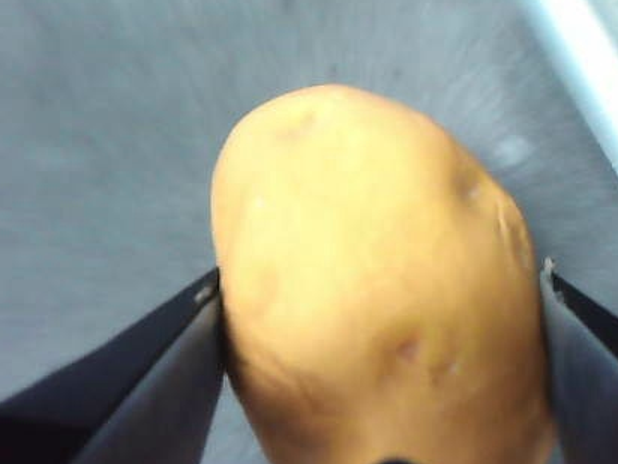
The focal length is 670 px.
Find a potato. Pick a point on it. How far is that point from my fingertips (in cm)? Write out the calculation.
Where the fingertips would meet: at (383, 287), depth ~ 13.4 cm
Potato: at (377, 260), depth ~ 10.2 cm
Ahead = object depth - fingertip depth = 10.2 - 13.4 = -3.2 cm
Right of the fingertips ~ -0.1 cm
Down from the fingertips ~ -1.0 cm
Total distance = sqrt(ahead**2 + right**2 + down**2) = sqrt((-3.2)**2 + (-0.1)**2 + (-1.0)**2) = 3.4 cm
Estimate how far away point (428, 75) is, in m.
0.208
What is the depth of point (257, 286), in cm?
10.6
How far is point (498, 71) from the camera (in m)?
0.210
